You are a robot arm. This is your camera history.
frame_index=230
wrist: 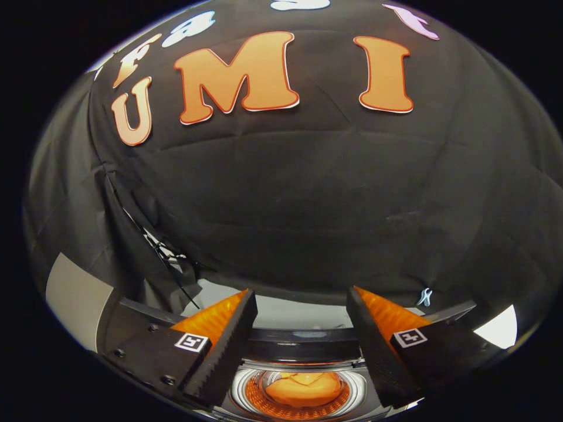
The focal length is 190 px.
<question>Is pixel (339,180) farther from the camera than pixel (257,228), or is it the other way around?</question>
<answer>pixel (257,228)</answer>
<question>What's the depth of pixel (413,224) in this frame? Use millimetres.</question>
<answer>582</answer>
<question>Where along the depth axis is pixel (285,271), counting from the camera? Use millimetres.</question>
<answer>911</answer>
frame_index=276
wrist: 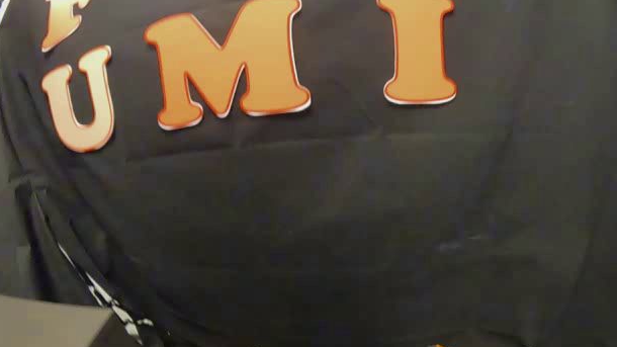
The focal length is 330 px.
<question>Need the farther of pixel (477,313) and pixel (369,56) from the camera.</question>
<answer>pixel (477,313)</answer>
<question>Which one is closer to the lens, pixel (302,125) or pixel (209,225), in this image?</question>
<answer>pixel (302,125)</answer>
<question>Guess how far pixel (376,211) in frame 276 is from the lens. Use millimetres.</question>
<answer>765</answer>
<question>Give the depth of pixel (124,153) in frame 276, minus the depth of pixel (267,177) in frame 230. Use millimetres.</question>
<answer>227</answer>
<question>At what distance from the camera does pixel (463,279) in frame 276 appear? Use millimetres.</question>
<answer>796</answer>
